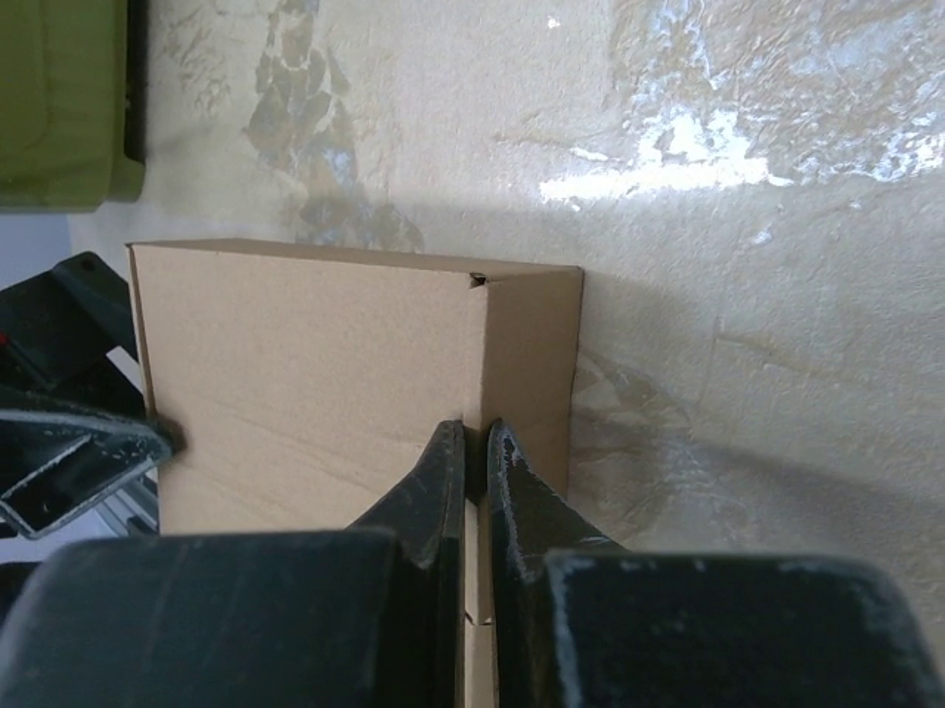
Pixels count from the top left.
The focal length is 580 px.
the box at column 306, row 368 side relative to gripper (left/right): left
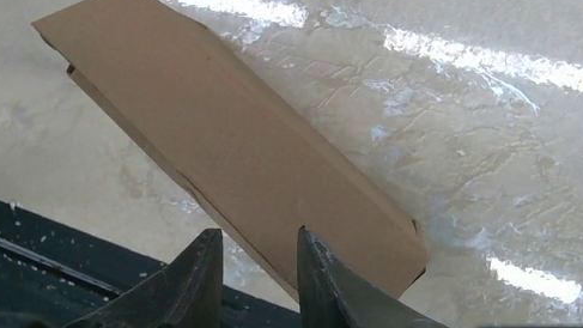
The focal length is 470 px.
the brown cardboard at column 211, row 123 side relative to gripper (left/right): left
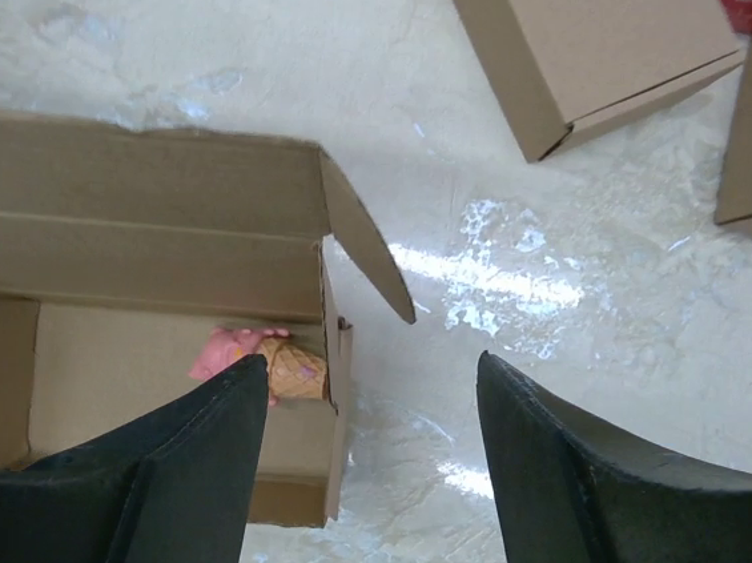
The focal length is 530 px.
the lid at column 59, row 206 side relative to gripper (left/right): left
